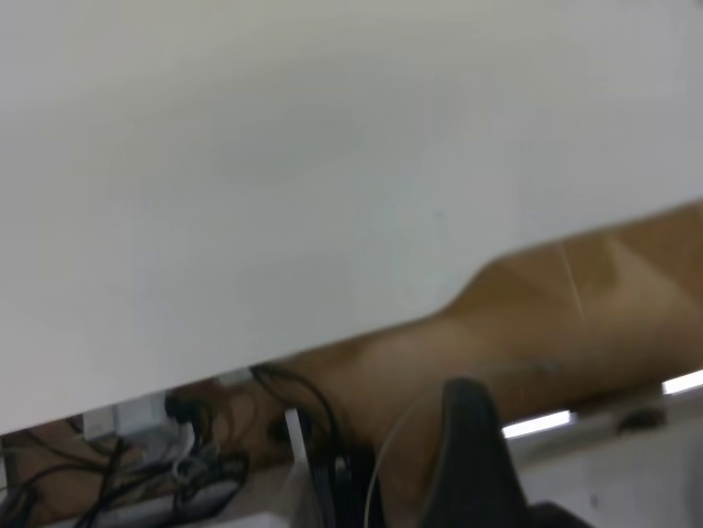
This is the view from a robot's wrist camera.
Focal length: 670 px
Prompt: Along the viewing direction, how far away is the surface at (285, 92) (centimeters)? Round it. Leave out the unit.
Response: 45

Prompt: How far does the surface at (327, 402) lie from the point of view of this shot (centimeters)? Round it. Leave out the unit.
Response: 122

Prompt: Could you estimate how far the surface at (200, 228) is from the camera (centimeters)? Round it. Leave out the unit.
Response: 44

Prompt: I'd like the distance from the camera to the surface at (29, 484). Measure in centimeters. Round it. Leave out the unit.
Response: 119

